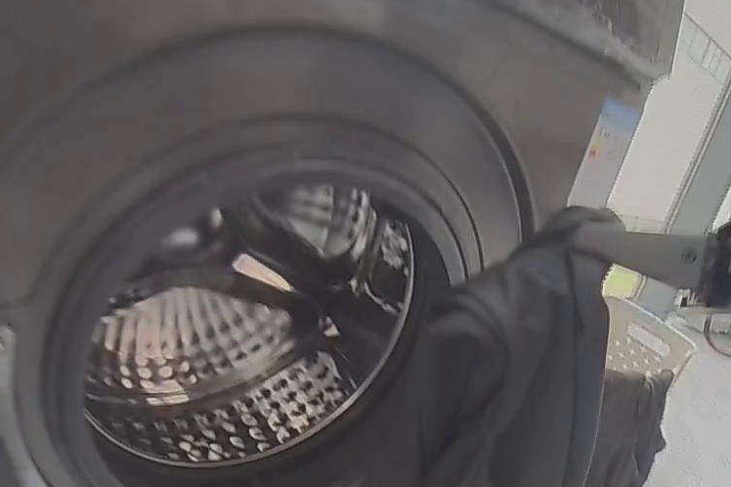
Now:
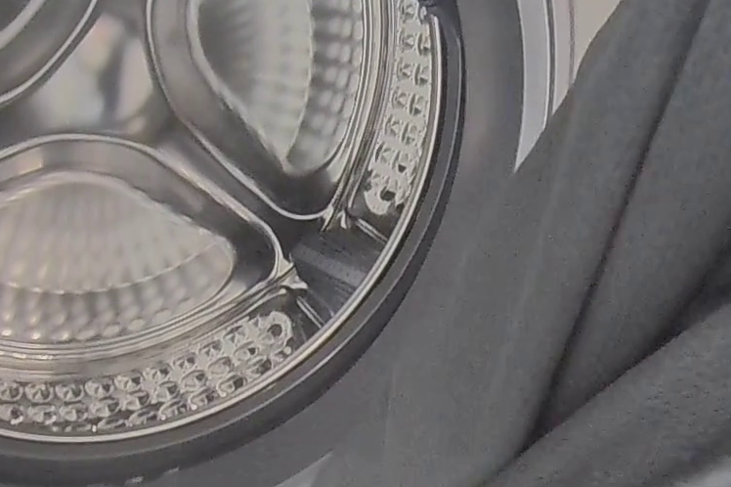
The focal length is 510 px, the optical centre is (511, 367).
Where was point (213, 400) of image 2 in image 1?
[297, 436]
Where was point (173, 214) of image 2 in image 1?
[250, 303]
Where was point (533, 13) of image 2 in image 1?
[447, 241]
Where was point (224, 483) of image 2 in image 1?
[309, 485]
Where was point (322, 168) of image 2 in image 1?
[347, 252]
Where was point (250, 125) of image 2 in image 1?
[295, 236]
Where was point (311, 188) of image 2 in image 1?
[340, 265]
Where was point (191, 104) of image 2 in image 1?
[253, 232]
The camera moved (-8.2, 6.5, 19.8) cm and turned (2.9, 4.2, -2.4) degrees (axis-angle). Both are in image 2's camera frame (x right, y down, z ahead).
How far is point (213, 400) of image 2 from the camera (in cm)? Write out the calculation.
In image 1: (297, 436)
Lens distortion: too large to triangulate
Estimated depth: about 27.5 cm
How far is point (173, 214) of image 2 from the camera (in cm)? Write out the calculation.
In image 1: (250, 303)
Lens distortion: too large to triangulate
Estimated depth: about 38.6 cm
